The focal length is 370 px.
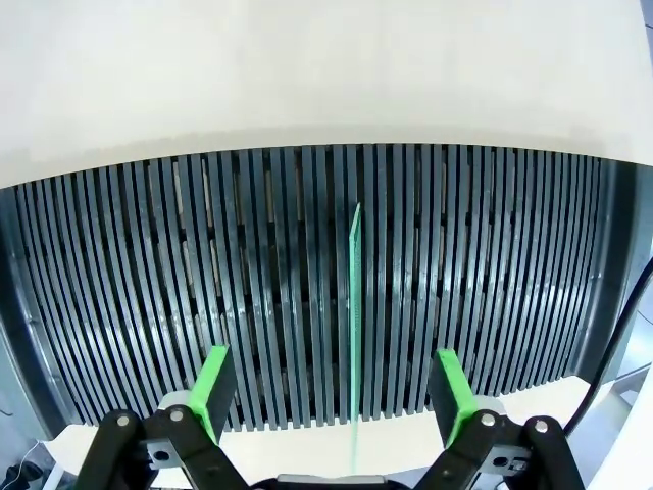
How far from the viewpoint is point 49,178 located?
16.3cm

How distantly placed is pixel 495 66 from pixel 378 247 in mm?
141

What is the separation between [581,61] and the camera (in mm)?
197

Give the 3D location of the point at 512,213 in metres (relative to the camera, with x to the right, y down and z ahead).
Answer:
(0.114, -0.026, 0.202)

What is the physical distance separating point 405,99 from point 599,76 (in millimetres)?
173

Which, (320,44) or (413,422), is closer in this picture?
(320,44)

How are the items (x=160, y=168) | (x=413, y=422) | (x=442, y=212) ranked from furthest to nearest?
(x=413, y=422), (x=442, y=212), (x=160, y=168)

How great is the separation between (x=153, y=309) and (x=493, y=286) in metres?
0.20

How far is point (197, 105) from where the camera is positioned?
185 mm

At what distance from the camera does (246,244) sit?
18.9cm

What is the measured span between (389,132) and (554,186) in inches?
4.41

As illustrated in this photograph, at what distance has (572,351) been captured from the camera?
24.1 cm

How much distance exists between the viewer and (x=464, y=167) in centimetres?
18.9

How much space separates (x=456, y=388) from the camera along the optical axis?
10.8 centimetres

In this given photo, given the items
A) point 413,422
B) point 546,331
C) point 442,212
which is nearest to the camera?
point 442,212

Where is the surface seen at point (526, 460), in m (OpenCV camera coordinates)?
(0.059, 0.060, 0.084)

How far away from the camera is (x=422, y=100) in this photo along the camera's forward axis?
19.8cm

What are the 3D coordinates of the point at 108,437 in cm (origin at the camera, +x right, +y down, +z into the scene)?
(-5.9, 5.0, 7.9)

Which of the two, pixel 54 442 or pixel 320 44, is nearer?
pixel 320 44

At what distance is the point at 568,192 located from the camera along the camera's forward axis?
7.97 inches

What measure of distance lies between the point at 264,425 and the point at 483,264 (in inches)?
7.29

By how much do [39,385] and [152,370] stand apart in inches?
3.70

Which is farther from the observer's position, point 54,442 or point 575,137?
point 54,442
